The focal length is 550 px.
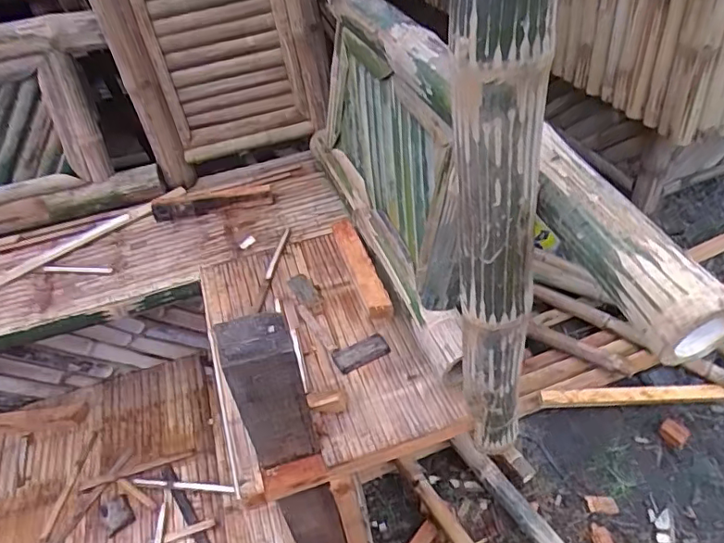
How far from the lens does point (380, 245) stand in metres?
1.307

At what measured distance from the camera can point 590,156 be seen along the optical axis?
7.557ft

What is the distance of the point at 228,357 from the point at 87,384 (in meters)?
1.223

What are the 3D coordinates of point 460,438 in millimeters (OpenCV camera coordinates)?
(303, 514, 1703)

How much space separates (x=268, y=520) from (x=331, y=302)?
0.582 metres

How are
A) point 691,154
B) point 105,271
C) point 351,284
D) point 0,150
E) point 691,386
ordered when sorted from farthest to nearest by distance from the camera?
1. point 691,154
2. point 691,386
3. point 0,150
4. point 105,271
5. point 351,284

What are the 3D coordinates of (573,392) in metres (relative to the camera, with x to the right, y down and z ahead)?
(0.721, 0.412, 1.886)

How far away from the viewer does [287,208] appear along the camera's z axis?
5.196 feet

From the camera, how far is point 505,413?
3.271 feet

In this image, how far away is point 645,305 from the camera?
23.27 inches

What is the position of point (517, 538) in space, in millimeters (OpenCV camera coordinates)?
(455, 784, 1624)

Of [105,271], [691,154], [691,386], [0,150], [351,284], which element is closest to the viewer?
[351,284]

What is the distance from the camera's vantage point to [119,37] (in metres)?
1.423

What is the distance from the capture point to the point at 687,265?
0.579 meters

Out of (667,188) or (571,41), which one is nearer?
(571,41)

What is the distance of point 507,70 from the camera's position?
563 mm

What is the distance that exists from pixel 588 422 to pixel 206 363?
4.172ft

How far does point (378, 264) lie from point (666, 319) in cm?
80.9

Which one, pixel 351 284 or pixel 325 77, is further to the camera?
pixel 325 77

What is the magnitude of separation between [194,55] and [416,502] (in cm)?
153.3

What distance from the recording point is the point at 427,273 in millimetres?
1077

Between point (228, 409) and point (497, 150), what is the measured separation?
72.3cm
